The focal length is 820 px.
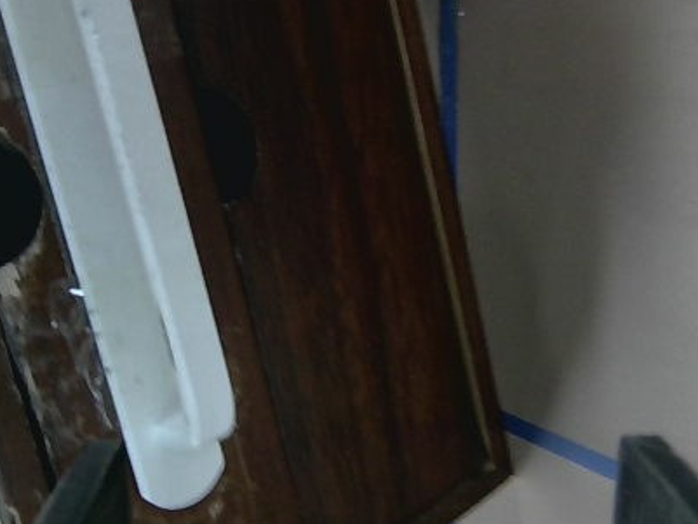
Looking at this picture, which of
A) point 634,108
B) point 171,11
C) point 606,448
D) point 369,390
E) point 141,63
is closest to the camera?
point 141,63

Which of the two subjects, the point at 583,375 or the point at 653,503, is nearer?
the point at 653,503

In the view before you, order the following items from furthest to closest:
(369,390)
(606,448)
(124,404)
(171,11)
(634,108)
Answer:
(606,448) → (369,390) → (634,108) → (171,11) → (124,404)

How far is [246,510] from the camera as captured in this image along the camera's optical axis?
274 mm

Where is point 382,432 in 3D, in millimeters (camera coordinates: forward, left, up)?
(314, -12, -65)

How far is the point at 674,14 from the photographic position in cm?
26.1

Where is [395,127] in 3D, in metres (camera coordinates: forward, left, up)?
(0.321, -0.018, 0.053)

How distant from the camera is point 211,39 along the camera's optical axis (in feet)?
0.879

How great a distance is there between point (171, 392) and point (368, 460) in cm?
9.6

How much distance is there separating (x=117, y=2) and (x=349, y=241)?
129 millimetres

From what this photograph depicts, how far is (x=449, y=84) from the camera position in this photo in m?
0.330

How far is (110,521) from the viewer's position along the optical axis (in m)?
0.129

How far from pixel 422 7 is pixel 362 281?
0.374 ft

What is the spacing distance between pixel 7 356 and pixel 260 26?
13.8cm

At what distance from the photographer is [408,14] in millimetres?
326

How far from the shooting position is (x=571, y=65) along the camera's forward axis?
0.291 meters

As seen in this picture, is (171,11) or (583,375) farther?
(583,375)

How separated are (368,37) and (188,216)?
0.106 meters

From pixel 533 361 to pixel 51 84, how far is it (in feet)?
0.722

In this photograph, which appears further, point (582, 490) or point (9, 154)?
point (582, 490)

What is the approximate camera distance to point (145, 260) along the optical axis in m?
0.215

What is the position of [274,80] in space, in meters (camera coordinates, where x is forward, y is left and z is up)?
(0.284, 0.026, 0.063)

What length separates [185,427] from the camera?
24.1cm
